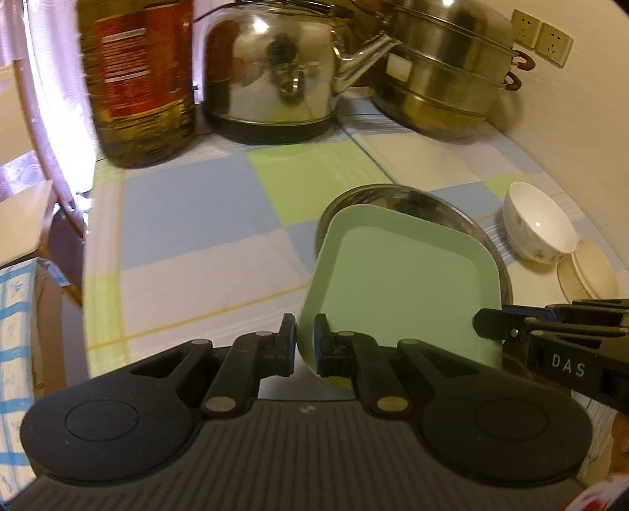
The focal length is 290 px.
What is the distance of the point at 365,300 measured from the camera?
184 millimetres

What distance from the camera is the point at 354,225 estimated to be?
21.2 centimetres

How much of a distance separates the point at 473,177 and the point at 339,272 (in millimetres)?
375

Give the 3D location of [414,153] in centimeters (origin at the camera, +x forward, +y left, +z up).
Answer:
(44.3, -17.7, 15.9)

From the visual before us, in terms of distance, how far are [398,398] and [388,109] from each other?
0.54 m

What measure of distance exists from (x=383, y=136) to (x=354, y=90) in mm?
204

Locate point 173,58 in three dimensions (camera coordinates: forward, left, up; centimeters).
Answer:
(26.8, 15.9, 22.8)

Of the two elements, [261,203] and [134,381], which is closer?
[134,381]

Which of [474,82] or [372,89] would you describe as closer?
[474,82]

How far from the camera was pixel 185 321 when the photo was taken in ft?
0.75

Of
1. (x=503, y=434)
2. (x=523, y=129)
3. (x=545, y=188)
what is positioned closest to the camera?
(x=503, y=434)

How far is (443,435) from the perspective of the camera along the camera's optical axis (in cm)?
4.7

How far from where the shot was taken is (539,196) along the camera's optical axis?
32.5 cm

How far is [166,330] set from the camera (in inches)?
8.62

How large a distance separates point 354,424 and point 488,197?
18.00 inches

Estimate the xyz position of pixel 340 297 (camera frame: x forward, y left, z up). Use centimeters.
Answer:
(18.4, -2.1, -3.1)

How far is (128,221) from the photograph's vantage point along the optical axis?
28.4 cm

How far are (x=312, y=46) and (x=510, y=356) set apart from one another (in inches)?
15.91

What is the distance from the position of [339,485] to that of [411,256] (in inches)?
7.19

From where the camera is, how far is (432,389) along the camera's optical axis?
62 millimetres

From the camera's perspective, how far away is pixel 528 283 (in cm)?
29.8

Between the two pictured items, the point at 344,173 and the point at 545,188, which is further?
the point at 545,188

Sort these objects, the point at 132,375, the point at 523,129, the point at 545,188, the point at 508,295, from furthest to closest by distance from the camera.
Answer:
1. the point at 523,129
2. the point at 545,188
3. the point at 508,295
4. the point at 132,375
